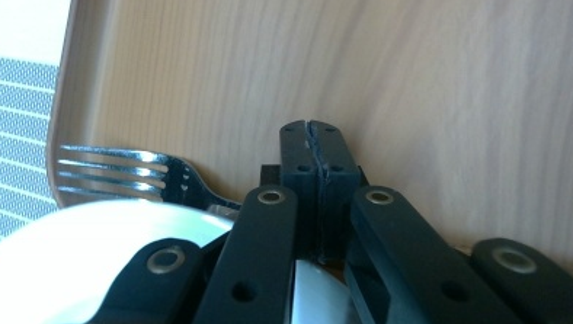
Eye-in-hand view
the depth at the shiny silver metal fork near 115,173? 13.4 cm
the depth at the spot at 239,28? 12.1 cm
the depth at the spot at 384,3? 10.5 cm
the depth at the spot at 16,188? 15.8 cm
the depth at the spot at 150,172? 13.0 cm
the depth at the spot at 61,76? 13.8 cm
